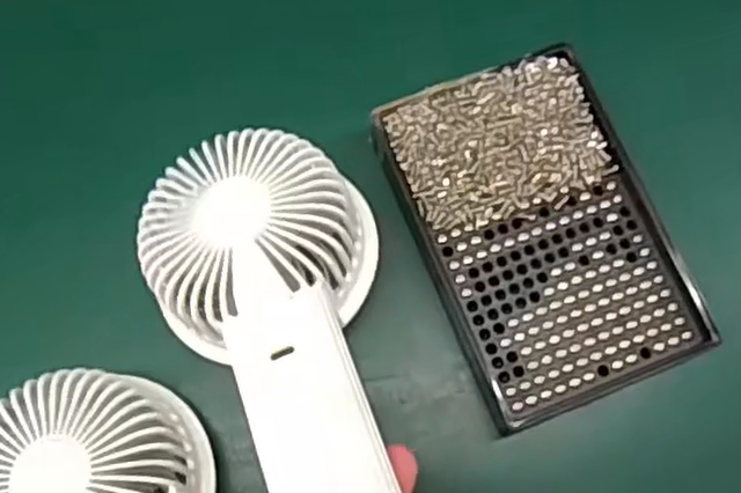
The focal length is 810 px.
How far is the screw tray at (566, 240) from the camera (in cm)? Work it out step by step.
Opposite edges: (471, 75), (609, 395)
Actual span ≈ 13.8 cm
Span in the image = √((609 - 471)² + (395 - 75)²) = 348 px
Distance from the camera = focal length · actual span / span in the image = 810 · 13.8 / 348 = 32.1 cm
